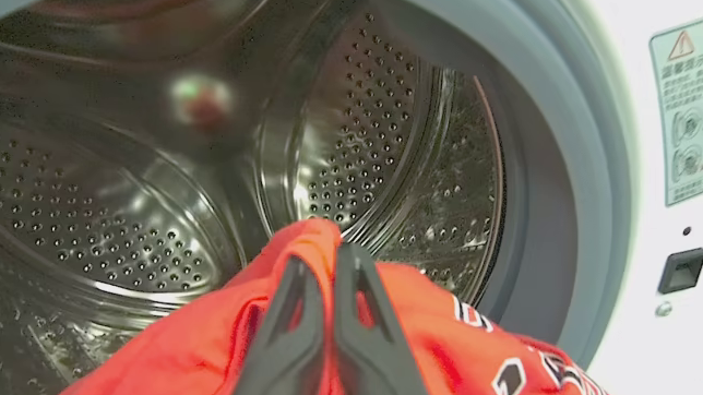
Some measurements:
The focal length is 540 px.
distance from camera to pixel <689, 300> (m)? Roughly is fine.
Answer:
About 0.25 m.
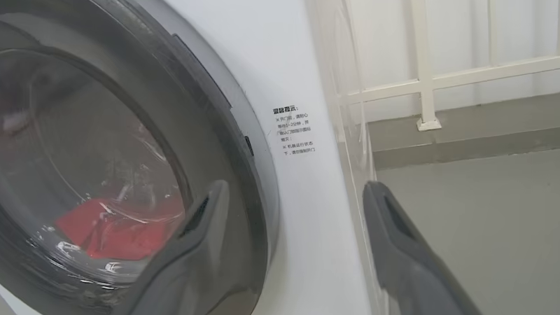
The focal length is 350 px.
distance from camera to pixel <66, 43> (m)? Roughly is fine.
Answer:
About 0.27 m.
